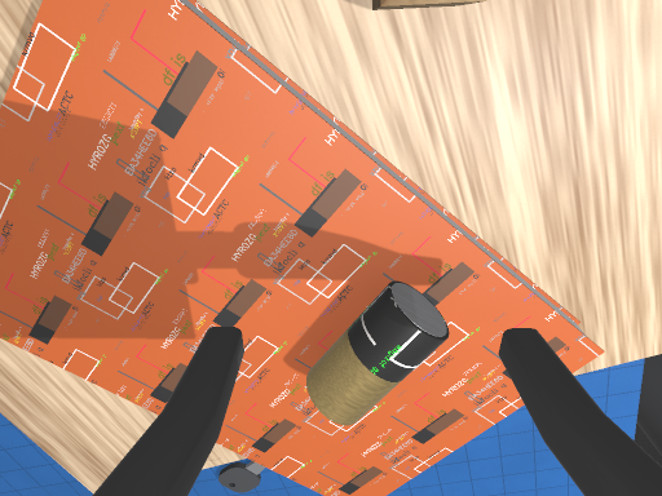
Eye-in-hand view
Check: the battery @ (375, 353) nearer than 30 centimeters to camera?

Yes.

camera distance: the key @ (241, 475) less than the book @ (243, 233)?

No.

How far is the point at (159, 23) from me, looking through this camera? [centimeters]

It's roughly 10.9 centimeters from the lens.

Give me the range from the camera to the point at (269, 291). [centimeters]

Around 15.0 centimeters.

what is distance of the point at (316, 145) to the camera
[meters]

0.124 meters or so.

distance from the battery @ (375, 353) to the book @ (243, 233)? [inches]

Straight line: 2.3 inches.

